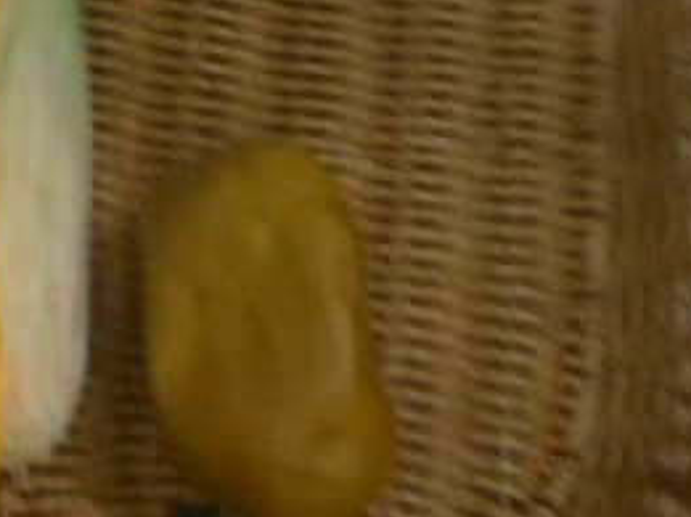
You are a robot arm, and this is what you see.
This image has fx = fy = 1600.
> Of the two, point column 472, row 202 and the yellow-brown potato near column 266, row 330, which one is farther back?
point column 472, row 202
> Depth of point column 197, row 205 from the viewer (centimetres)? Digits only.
37.0
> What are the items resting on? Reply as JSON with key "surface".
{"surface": "woven wicker"}
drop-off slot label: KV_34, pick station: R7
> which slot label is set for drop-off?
The drop-off slot label is KV_34.
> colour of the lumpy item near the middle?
dull yellow
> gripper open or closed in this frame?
can't tell, no clear view of it
